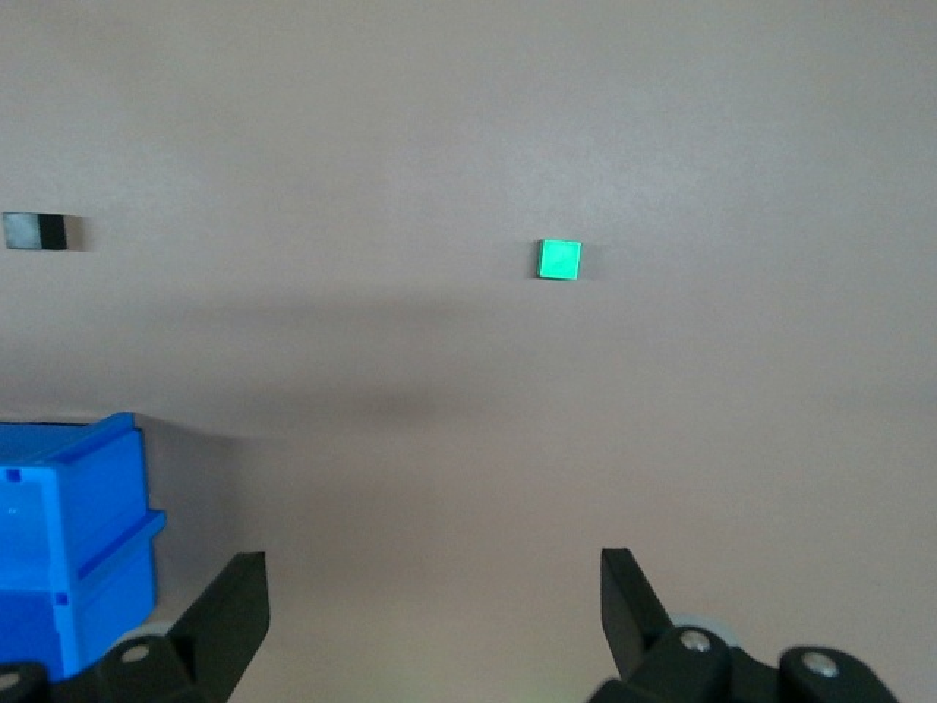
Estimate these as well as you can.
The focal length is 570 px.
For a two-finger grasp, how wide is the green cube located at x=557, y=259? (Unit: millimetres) 40
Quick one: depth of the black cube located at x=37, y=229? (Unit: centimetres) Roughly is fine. 56
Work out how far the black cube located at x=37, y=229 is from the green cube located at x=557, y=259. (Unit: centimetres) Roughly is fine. 52
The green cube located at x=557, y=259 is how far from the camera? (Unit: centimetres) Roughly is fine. 54
